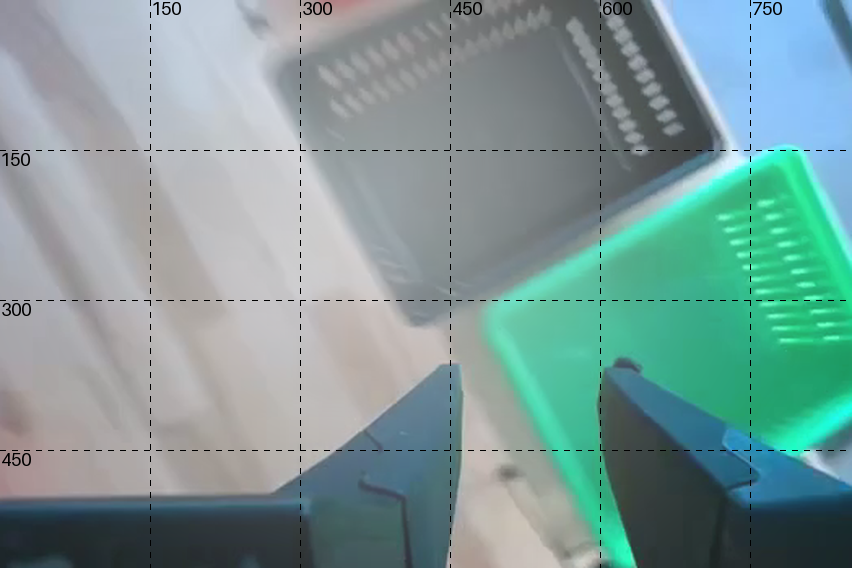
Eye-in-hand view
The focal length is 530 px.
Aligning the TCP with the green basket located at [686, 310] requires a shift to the right.
